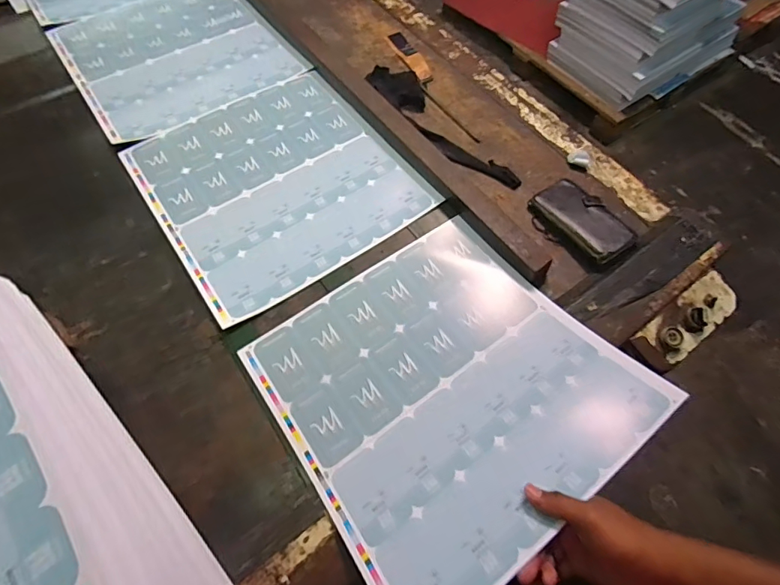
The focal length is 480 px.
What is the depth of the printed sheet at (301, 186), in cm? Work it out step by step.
Endpoints: (172, 246), (372, 128)
True size ≈ 36.6 cm
Size in the image = √((372 - 172)² + (246 - 128)²) = 232 px
Depth = focal length × true size / size in the image = 480 × 36.6 / 232 = 75.7 cm
